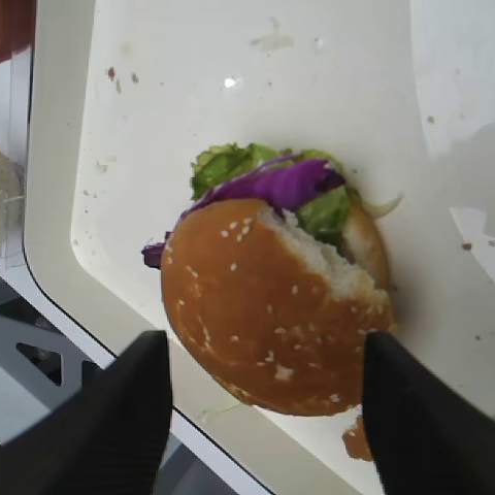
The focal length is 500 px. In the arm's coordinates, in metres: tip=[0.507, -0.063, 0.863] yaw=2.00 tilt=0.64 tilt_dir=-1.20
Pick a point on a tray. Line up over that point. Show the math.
Tray: at (57, 206)
Spot straight below the gripper: (356, 299)
Gap right in the picture ≈ -0.197 m
Gap up in the picture ≈ -0.011 m (measured in the arm's xy plane; from this camera angle, the point appears above the landing spot)
Picture right, in the arm's axes = (cos(yaw), sin(yaw)) = (cos(2.00), sin(2.00)) = (-0.416, 0.909)
Picture up, in the arm's axes = (-sin(yaw), cos(yaw)) = (-0.909, -0.416)
Move = gap right · picture right + gap up · picture up = -0.197 · (-0.416, 0.909) + (-0.011) · (-0.909, -0.416) = (0.092, -0.174) m
New position = tip + move = (0.507, -0.063) + (0.092, -0.174) = (0.599, -0.237) m
Length of the move = √(0.092² + (-0.174)²) = 0.197 m
Already lined up (within 0.02 m)? 0.197 ≥ 0.02, so no
